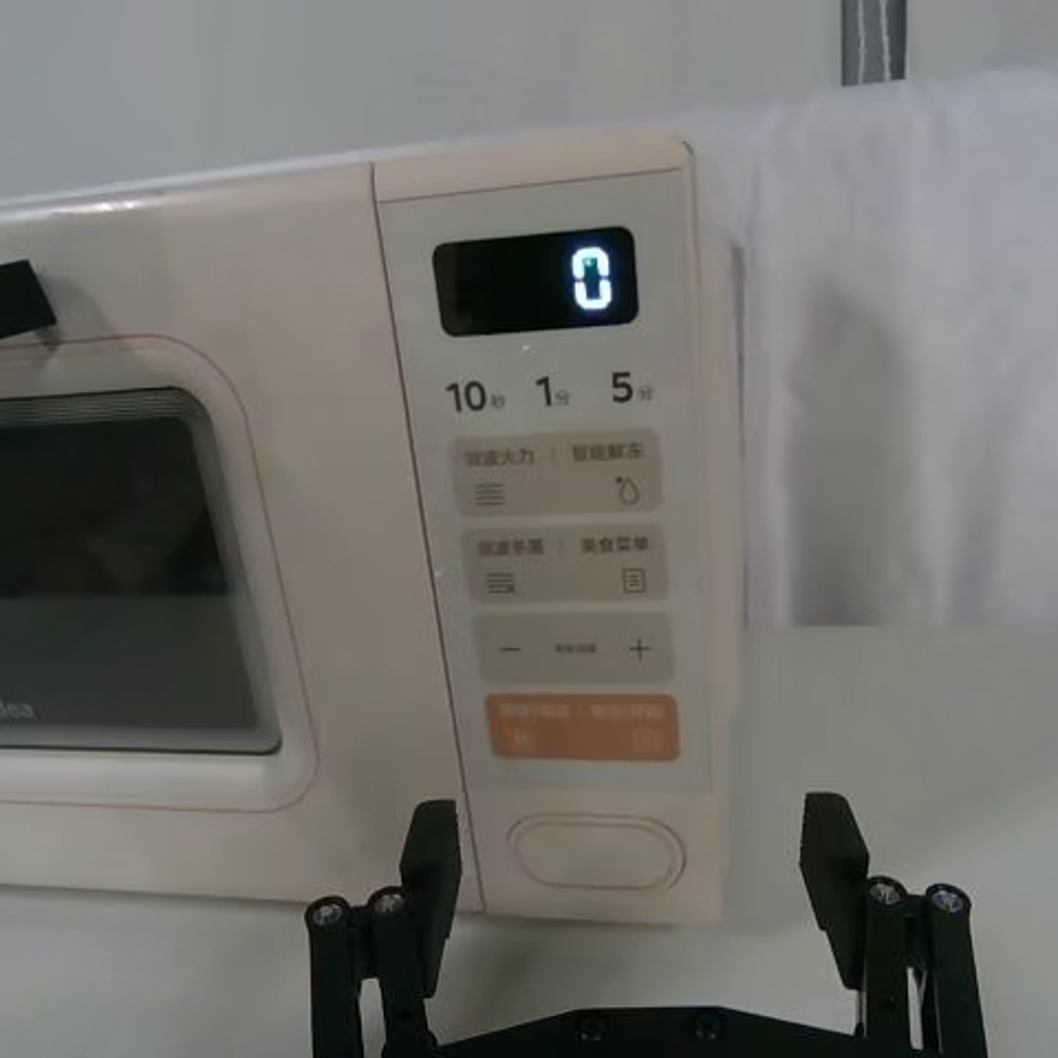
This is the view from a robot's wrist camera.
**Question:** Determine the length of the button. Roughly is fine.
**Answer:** 6 cm.

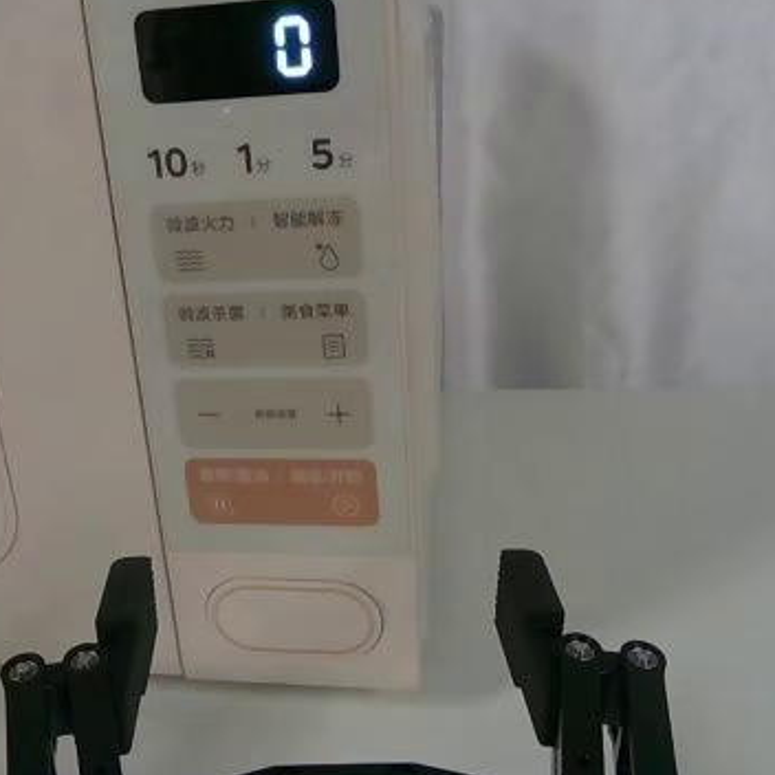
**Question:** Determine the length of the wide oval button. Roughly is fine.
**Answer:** 6 cm.

